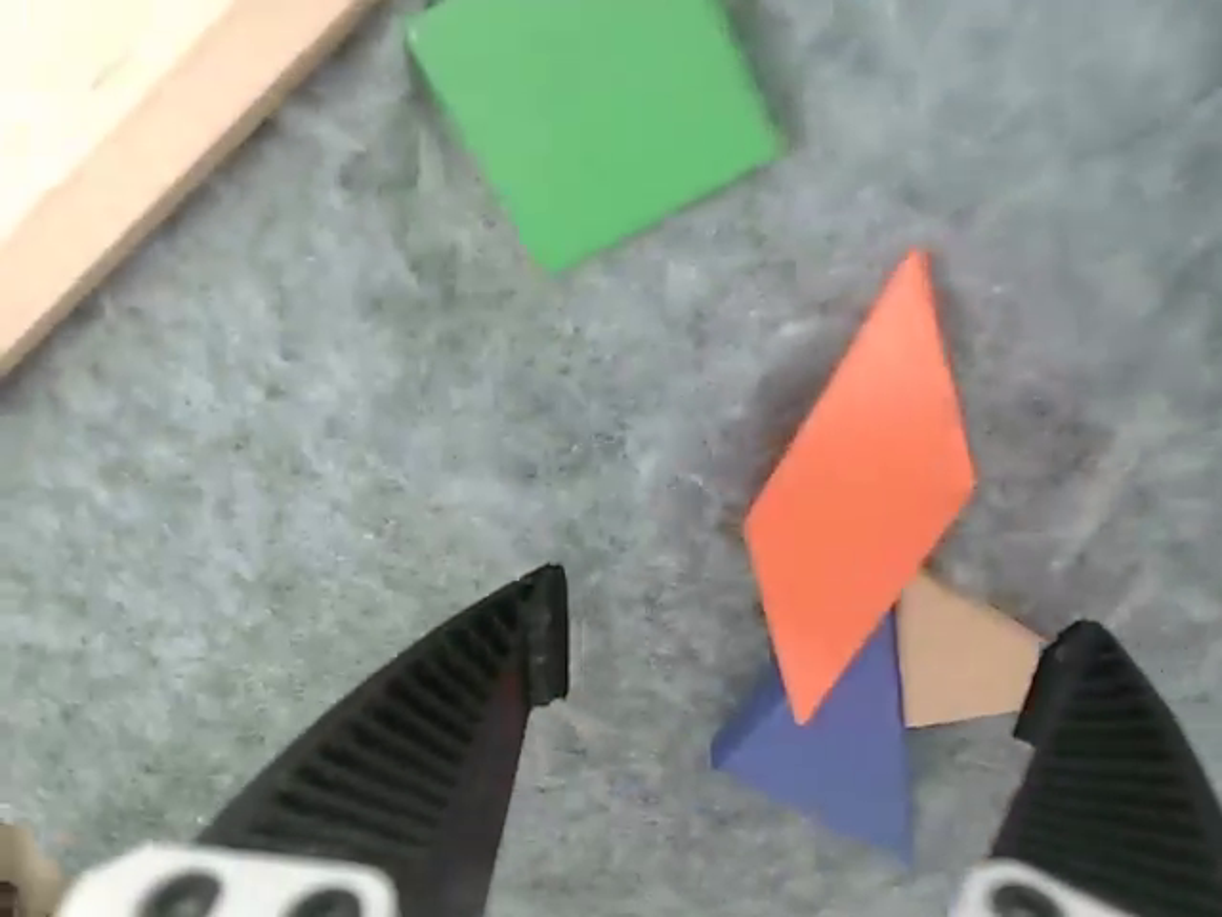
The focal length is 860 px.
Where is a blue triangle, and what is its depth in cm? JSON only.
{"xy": [831, 753], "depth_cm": 15.7}
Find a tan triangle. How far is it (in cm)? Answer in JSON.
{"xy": [965, 660], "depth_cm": 14.9}
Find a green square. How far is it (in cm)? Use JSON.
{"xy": [589, 115], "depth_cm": 11.0}
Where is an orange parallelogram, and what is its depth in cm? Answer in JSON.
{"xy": [863, 488], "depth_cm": 12.6}
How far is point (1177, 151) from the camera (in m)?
0.12
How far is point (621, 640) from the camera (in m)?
0.16
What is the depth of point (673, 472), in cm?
14.2
